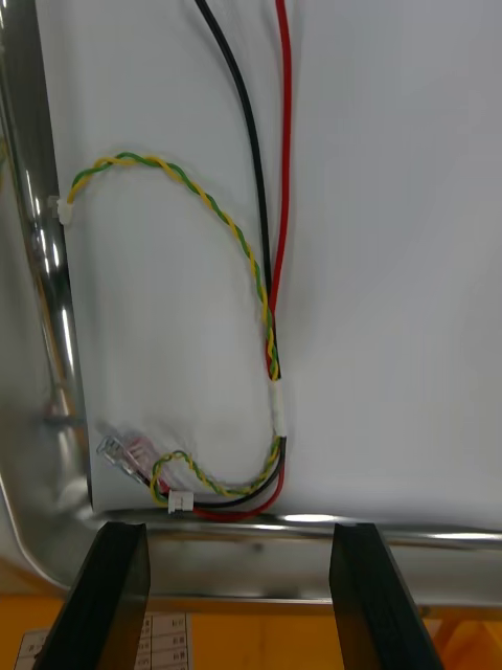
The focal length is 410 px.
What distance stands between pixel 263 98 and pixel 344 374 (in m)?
0.08

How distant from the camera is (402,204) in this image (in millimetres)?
109

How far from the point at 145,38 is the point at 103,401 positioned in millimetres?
104

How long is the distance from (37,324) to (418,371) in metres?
0.12

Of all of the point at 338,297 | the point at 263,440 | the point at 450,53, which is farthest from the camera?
the point at 263,440

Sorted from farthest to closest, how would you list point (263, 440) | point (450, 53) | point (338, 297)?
point (263, 440)
point (338, 297)
point (450, 53)

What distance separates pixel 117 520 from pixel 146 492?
0.02 meters

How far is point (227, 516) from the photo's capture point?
0.16 metres

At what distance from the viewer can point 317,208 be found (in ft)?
0.36

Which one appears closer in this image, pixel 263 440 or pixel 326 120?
pixel 326 120

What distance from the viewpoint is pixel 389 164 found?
104mm

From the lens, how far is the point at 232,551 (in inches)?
6.29

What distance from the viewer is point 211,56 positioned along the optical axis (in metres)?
0.09

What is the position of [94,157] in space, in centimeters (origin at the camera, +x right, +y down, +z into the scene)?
(-3.7, -4.5, 10.3)

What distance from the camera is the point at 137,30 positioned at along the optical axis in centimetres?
9.1

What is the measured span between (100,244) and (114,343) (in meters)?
0.03

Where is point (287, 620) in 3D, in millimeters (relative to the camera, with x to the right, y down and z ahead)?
(21, 135, 194)

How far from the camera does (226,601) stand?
0.15 meters

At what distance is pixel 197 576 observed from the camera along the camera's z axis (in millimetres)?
154

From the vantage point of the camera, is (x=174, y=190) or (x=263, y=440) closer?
(x=174, y=190)

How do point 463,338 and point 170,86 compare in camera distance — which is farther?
point 463,338

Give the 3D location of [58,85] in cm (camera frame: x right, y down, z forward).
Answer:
(-4.3, -5.9, 9.6)

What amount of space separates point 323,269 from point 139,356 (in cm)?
6.3
